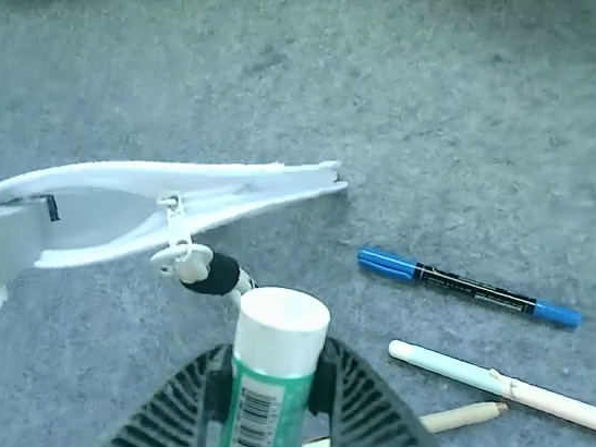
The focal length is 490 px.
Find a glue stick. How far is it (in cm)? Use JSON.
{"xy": [279, 316], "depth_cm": 11.9}
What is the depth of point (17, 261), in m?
0.175
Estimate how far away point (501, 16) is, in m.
0.349
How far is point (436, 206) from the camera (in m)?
0.333
